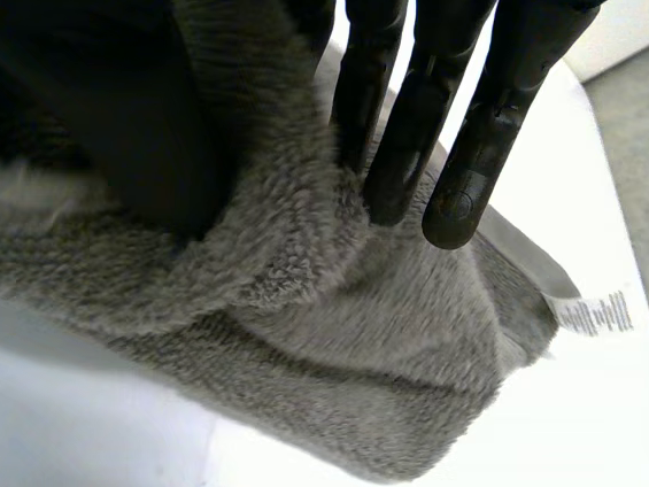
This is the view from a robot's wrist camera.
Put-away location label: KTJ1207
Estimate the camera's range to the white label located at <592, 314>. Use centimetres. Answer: The depth is 27.0 cm.
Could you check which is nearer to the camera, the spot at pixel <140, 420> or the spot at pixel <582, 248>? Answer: Pretty sure it's the spot at pixel <140, 420>.
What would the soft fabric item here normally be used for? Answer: It looks like a towel or cloth, which is normally used for drying or wiping things.
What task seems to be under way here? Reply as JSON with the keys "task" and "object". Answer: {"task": "handling or folding", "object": "grey fluffy cloth"}
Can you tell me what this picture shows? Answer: A black robotic hand is touching a fluffy grey cloth with a white printed tag, lying on a white surface.
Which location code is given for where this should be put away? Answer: Location KTJ1207
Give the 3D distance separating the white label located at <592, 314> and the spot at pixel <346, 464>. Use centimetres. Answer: It comes to 17.6 cm.
